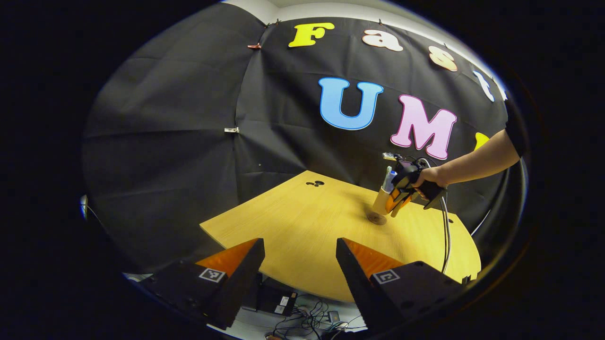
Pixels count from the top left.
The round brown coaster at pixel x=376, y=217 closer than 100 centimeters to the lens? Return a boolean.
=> True
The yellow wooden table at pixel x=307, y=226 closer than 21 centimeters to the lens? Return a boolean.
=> False
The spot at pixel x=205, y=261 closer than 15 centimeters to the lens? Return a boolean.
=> True
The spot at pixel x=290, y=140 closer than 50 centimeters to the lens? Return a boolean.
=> False
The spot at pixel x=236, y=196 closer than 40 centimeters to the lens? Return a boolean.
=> False
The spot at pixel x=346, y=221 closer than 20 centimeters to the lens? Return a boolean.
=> False
